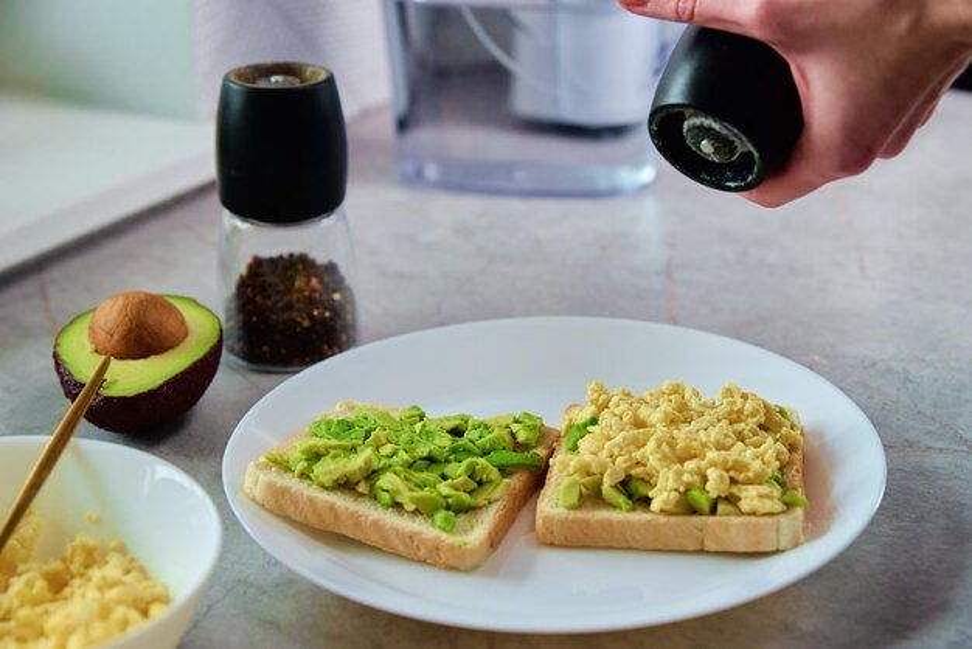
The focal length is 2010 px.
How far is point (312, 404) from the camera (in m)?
0.894
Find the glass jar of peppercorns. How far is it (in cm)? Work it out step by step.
Position in the image: (284, 216)
Opposite edges: (278, 64), (291, 368)
Apparent size = √((291 − 278)² + (368 − 64)²) = 304 px
True size ≈ 14.5 cm
Depth = focal length × true size ÷ apparent size = 2010 × 14.5 ÷ 304 = 95.9 cm
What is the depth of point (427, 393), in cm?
93.0
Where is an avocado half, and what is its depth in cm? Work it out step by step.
Position in the image: (142, 376)
Opposite edges: (62, 388), (219, 356)
Apparent size = √((219 − 62)² + (388 − 356)²) = 160 px
True size ≈ 7.0 cm
Depth = focal length × true size ÷ apparent size = 2010 × 7.0 ÷ 160 = 87.9 cm
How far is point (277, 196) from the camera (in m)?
0.933
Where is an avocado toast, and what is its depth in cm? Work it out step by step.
Position in the image: (409, 478)
Opposite edges: (247, 478), (542, 478)
Apparent size = 542 − 247 = 295 px
True size ≈ 11.8 cm
Depth = focal length × true size ÷ apparent size = 2010 × 11.8 ÷ 295 = 80.4 cm
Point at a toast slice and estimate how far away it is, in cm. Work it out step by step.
Position in the image: (396, 519)
Opposite edges: (244, 491), (514, 519)
Apparent size = √((514 − 244)² + (519 − 491)²) = 271 px
True size ≈ 10.7 cm
Depth = focal length × true size ÷ apparent size = 2010 × 10.7 ÷ 271 = 79.4 cm
